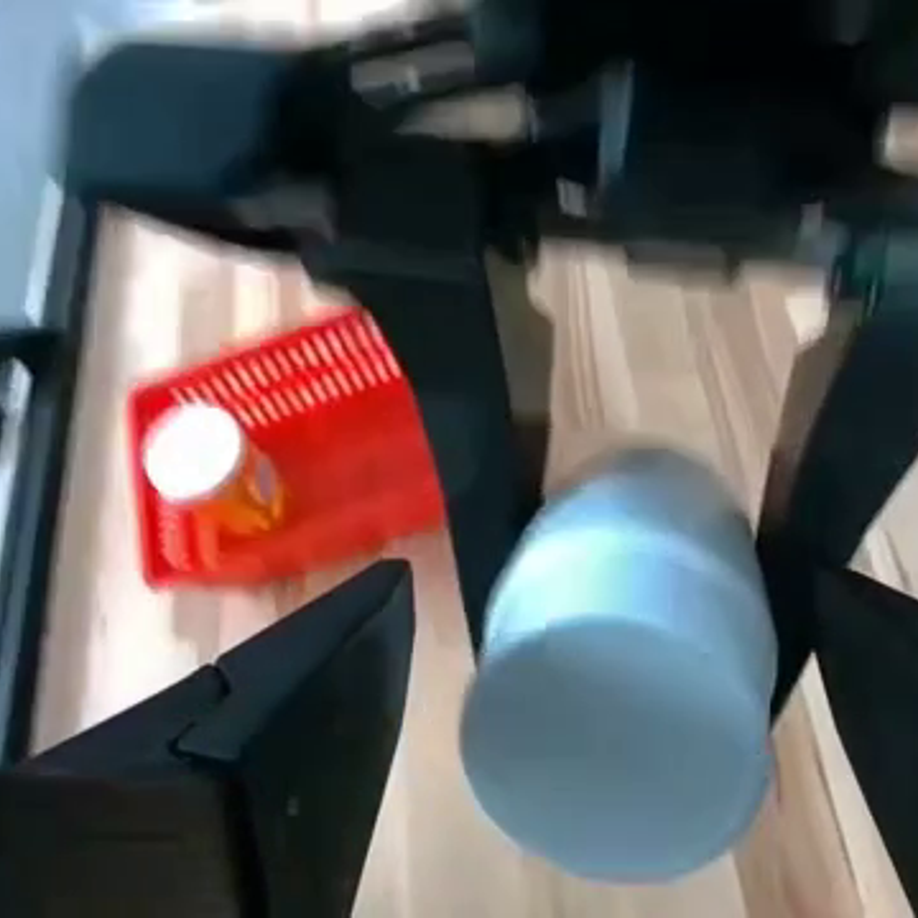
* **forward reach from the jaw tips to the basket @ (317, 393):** 33.0 cm.
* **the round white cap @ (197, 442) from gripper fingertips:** 31.5 cm.
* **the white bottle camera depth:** 7.8 cm.
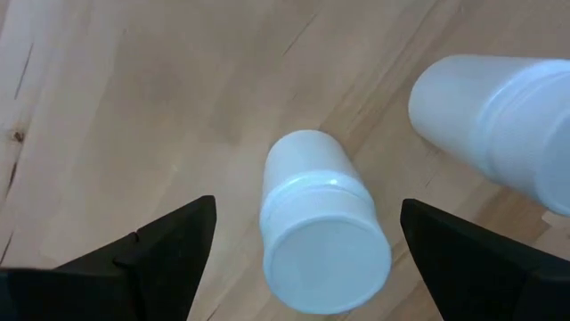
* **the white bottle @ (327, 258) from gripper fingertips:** 3.5 cm.
